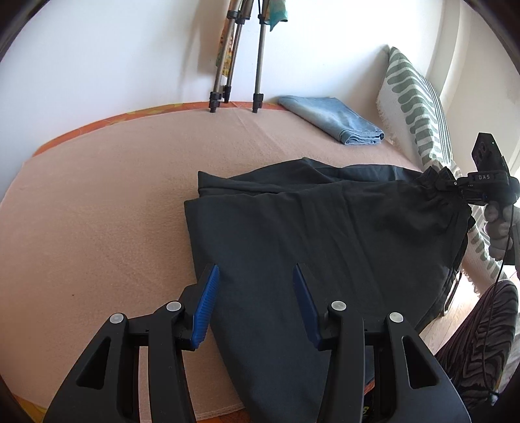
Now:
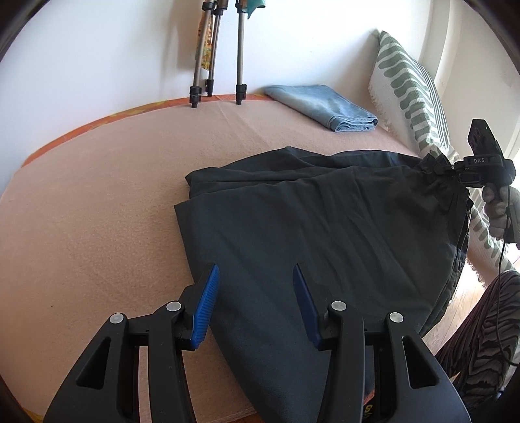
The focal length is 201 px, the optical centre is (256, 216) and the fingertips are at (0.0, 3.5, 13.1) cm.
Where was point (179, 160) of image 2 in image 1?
[203, 163]
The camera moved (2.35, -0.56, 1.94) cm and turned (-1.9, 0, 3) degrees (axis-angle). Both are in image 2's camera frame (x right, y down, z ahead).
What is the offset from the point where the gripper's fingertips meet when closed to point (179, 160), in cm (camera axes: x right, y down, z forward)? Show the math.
Match in image 1: (203, 163)
Lens distortion: too large to triangulate
Estimated depth: about 24.2 cm
Right of the camera: about -10.1 cm
Down from the camera: about -7.4 cm
Offset = (right, down, depth) - fingertips = (-10.1, -7.4, 24.2) - (0.0, 3.5, 13.1) = (-10.1, -10.9, 11.1) cm
If I closed now, would that point be between the fingertips? no
